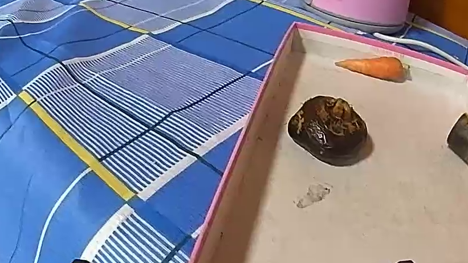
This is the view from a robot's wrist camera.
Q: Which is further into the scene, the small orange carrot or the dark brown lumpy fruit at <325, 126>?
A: small orange carrot
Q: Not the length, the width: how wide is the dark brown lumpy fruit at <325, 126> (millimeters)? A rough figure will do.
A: 45
